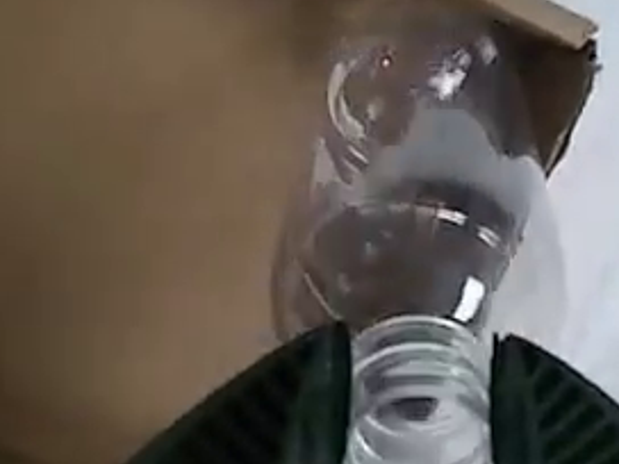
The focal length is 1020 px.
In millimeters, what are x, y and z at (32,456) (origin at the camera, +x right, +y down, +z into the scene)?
(-66, 55, 261)

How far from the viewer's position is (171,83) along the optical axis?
0.235 m

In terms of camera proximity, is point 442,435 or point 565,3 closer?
point 442,435

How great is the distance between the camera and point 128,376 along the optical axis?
0.253 metres

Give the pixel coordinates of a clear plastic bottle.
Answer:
(424, 255)

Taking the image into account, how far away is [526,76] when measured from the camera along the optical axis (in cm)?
21.3

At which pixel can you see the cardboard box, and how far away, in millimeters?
[51,117], 241 millimeters

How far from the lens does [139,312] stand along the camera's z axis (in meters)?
0.249

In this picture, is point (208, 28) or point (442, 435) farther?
point (208, 28)

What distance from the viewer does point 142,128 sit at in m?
0.238

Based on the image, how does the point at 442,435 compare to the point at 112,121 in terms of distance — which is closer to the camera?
the point at 442,435

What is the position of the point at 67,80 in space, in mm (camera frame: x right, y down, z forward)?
(-53, -33, 239)

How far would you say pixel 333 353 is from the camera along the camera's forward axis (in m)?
0.133

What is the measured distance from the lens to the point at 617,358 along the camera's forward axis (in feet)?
0.774

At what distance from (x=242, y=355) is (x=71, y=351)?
4.0 cm

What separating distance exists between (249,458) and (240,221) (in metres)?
0.132

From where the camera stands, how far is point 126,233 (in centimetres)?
24.5

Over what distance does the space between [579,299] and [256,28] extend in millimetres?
96

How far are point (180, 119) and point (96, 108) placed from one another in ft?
0.062
